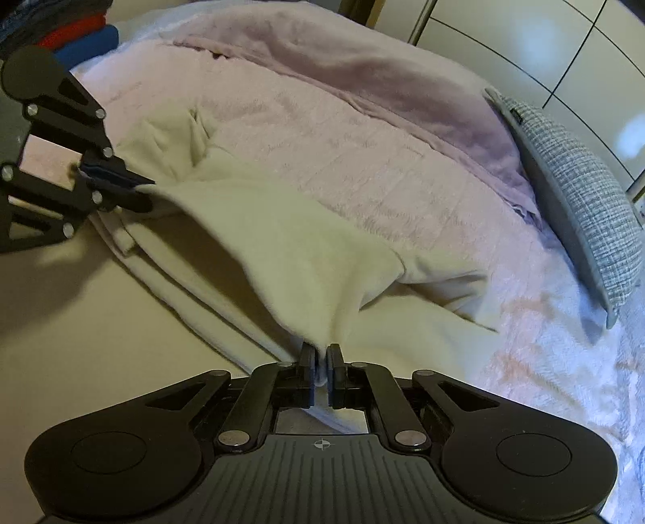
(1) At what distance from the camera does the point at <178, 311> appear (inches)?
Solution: 5.8
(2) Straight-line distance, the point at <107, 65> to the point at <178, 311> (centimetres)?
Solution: 57.2
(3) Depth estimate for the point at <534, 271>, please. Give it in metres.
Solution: 0.323
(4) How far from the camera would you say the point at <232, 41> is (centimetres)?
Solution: 42.5
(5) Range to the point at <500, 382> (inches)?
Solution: 8.2
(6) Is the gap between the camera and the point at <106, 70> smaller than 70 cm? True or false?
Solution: true
